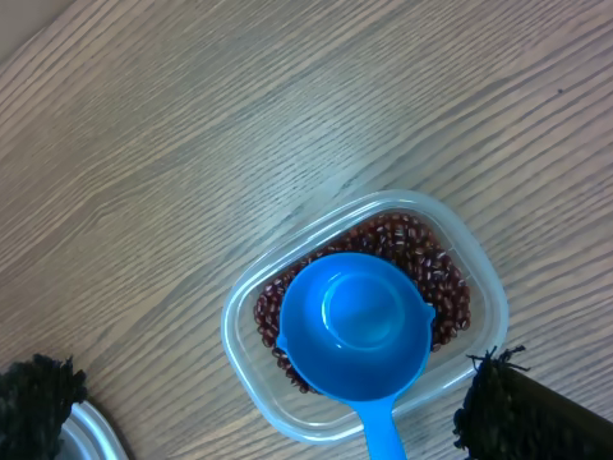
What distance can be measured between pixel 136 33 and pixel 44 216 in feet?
0.58

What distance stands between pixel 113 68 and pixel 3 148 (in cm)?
12.8

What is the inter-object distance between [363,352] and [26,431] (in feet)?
0.71

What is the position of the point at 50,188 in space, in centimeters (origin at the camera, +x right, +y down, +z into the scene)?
(-22.4, -3.6, 34.4)

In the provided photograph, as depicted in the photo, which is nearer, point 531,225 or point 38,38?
point 531,225

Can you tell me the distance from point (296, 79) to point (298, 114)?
0.03 m

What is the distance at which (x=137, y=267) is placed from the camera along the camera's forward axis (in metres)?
0.34

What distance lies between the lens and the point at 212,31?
324 millimetres

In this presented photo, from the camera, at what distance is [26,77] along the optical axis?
34.4 cm

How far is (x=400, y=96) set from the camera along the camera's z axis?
0.31 metres

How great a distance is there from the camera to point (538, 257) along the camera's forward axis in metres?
0.30

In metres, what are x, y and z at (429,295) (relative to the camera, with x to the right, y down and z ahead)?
(0.075, 0.040, 0.261)

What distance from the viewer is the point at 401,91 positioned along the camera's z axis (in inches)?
12.17

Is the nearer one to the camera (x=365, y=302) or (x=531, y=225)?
(x=365, y=302)

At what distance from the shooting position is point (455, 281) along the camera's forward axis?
10.08 inches

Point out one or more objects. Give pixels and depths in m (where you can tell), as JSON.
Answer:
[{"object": "small blue scoop", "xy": [360, 320], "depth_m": 0.274}, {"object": "clear plastic tub", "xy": [479, 262]}]

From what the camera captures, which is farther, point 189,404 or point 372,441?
point 189,404

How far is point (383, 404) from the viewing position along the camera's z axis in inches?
9.37
